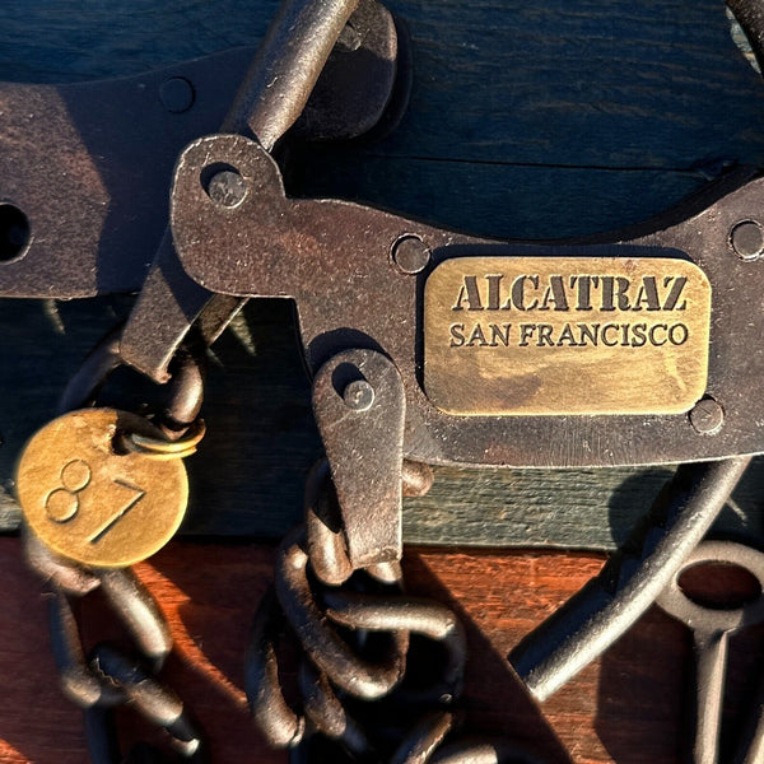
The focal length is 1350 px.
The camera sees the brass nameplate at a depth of 238 millimetres.
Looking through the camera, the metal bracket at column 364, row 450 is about 236 millimetres away.
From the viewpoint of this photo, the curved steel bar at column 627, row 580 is 249 millimetres away.
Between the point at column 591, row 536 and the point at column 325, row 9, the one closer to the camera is the point at column 325, row 9.
